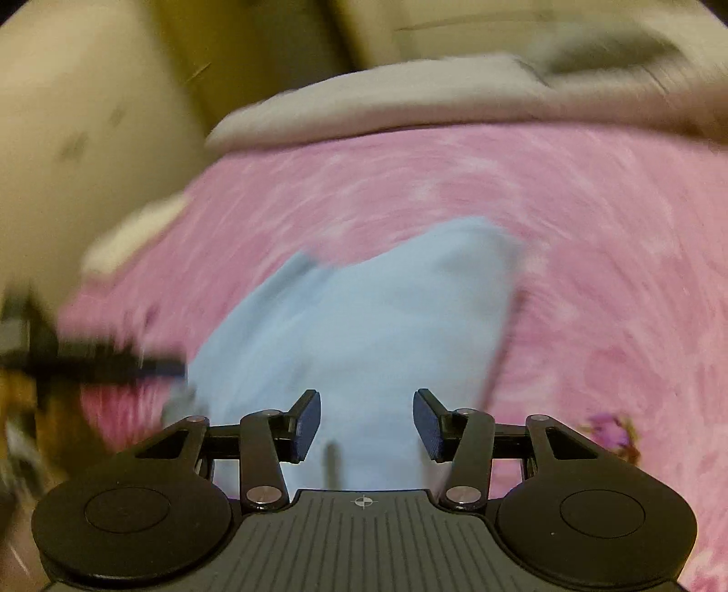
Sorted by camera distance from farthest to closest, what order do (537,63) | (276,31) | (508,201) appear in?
1. (276,31)
2. (537,63)
3. (508,201)

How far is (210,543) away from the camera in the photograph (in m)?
0.043

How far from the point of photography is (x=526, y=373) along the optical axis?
0.811 feet

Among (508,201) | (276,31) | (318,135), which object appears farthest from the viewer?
(276,31)

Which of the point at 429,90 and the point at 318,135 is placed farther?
the point at 318,135

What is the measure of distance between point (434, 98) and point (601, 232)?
520 millimetres

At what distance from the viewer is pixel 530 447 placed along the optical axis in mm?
74

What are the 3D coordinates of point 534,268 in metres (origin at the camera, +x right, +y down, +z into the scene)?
(0.189, -0.054, 0.322)

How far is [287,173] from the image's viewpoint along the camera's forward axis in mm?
764

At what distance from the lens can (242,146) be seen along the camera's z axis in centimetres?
101.5

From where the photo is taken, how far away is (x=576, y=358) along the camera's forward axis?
0.778ft

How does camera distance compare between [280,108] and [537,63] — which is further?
[280,108]

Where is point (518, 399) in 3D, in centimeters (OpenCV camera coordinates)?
(12.4, 6.0, 23.5)

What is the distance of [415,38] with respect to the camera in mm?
1487

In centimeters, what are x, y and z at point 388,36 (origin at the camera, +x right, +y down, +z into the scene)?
(19.4, -161.0, 144.1)

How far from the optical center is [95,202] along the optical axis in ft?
4.505

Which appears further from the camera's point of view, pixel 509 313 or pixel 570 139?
pixel 570 139

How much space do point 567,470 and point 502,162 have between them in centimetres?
56.2

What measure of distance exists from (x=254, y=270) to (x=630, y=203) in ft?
1.838

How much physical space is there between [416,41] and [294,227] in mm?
1821

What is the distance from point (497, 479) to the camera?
0.199 metres

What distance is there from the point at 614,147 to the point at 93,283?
130.3 cm

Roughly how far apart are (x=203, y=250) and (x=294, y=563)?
684 millimetres
